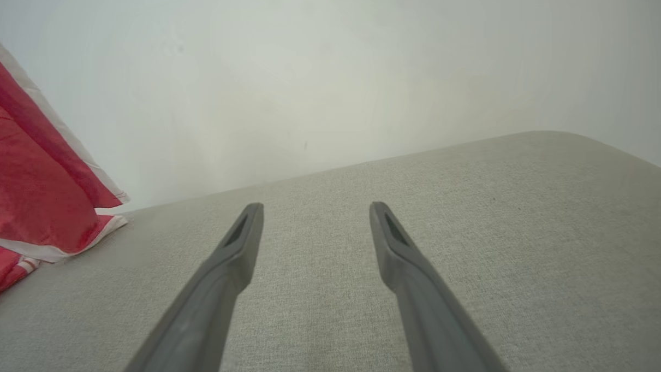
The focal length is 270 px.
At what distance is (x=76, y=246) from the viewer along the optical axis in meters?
0.347

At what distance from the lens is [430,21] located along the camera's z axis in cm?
47.4

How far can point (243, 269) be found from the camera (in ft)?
0.277

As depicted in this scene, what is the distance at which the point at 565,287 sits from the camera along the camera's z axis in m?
0.187

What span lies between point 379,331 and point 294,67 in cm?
47.5

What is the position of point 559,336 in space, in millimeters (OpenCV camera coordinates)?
(142, 93, 162)

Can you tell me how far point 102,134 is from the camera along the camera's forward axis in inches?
22.59

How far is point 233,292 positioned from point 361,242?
0.193 m

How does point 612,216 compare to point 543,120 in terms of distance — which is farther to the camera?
point 543,120

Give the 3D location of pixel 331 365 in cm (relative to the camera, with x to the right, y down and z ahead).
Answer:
(0.1, 11.8, 17.6)

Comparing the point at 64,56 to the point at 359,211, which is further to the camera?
the point at 64,56

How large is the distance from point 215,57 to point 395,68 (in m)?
0.346

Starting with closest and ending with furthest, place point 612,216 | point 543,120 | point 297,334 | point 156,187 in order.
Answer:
1. point 297,334
2. point 612,216
3. point 543,120
4. point 156,187

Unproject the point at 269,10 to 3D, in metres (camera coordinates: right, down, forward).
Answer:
(-0.109, -0.315, 0.467)

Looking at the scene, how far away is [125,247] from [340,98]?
0.437m

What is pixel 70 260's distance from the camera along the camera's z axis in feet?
1.145

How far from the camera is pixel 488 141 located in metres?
0.426

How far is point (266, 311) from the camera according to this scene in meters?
0.217

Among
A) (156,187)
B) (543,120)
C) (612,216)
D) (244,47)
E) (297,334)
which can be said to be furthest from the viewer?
(156,187)

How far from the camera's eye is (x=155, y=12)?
46.7cm

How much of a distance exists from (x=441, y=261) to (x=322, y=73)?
420 mm

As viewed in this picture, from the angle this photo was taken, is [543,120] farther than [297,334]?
Yes

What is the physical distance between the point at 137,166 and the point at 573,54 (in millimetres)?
946
